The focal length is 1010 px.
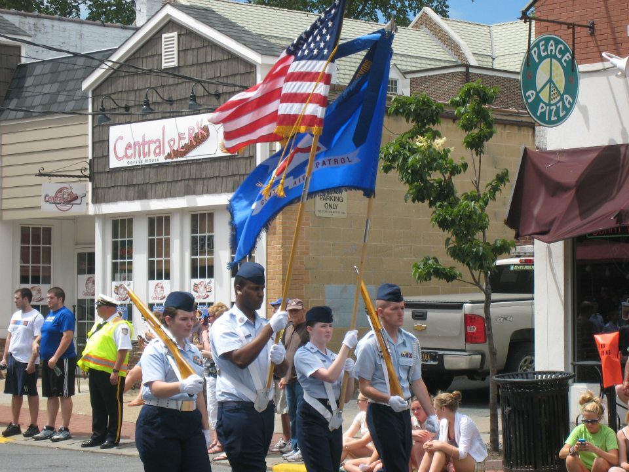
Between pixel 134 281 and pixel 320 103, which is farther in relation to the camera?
pixel 134 281

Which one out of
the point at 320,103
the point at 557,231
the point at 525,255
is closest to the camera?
the point at 320,103

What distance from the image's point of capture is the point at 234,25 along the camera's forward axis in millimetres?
17797

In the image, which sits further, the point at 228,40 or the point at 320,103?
the point at 228,40

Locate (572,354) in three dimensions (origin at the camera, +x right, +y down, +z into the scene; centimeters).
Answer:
(309, 142, 1205)

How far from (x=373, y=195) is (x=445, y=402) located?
2.41 m

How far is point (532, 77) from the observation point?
36.9 ft

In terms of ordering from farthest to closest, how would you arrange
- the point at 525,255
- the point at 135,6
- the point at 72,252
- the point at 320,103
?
the point at 135,6 → the point at 72,252 → the point at 525,255 → the point at 320,103

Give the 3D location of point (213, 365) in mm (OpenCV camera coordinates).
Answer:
(-1188, 1518, 11797)

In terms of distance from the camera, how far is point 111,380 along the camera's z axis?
1191cm

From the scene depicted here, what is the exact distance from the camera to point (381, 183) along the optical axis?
17094 mm

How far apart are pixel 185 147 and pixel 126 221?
2159 mm

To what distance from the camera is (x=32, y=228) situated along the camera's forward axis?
21.0 m

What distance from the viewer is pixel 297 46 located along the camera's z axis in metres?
8.32

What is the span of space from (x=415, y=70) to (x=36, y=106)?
35.4 feet

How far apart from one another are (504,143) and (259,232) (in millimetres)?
11269

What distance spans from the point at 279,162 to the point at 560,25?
5452 mm

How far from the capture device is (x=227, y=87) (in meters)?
17.0

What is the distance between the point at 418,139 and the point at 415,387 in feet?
14.2

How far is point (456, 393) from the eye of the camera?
368 inches

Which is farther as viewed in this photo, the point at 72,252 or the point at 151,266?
the point at 72,252

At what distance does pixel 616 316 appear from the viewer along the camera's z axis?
1188cm

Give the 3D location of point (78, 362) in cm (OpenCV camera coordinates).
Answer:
(-284, 152, 1209)
